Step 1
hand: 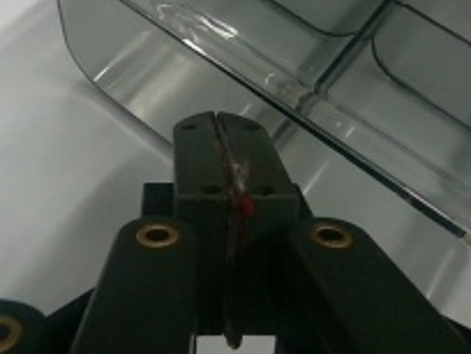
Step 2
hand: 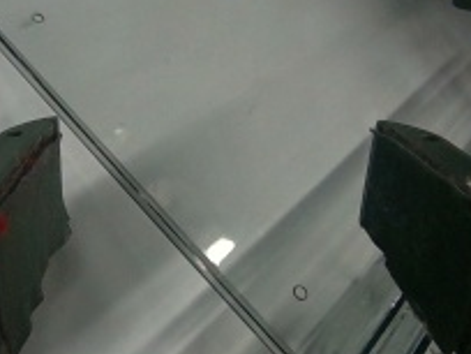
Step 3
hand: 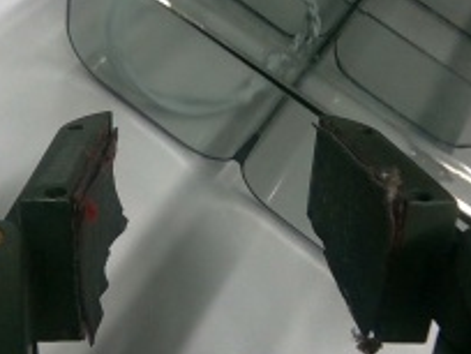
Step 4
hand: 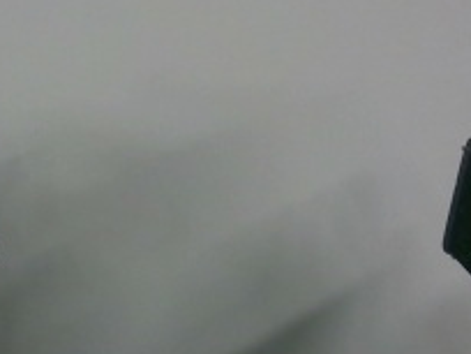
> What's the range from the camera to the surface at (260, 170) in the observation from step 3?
Roughly 14.8 cm from the viewpoint.
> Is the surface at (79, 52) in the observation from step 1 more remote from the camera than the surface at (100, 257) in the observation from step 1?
yes
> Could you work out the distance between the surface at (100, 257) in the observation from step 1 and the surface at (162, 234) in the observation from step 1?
About 5.4 cm apart.
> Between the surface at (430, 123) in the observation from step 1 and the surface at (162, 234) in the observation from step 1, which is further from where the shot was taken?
The surface at (430, 123) in the observation from step 1 is farther.
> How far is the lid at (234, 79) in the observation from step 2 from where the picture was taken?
The depth is 16.0 cm.
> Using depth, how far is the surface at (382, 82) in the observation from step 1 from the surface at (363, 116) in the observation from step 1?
roughly 2.0 cm
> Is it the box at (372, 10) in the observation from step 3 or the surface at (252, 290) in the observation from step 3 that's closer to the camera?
The surface at (252, 290) in the observation from step 3 is nearer the lens.
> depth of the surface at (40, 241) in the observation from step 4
Its depth is about 11.2 cm.
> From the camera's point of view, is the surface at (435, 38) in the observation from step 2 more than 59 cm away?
no
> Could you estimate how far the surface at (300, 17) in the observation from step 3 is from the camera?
About 18.0 cm.
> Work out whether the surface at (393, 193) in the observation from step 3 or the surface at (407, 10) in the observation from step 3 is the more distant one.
The surface at (407, 10) in the observation from step 3 is further away.
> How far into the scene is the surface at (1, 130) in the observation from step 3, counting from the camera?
Depth: 12.8 cm.
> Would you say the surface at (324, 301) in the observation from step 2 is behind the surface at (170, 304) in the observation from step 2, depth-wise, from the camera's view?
yes
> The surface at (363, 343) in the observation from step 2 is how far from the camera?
It's roughly 15.7 cm from the lens.
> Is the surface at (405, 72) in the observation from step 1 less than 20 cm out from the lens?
yes
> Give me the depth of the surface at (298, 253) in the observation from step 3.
The camera is 14.3 cm from the surface at (298, 253) in the observation from step 3.
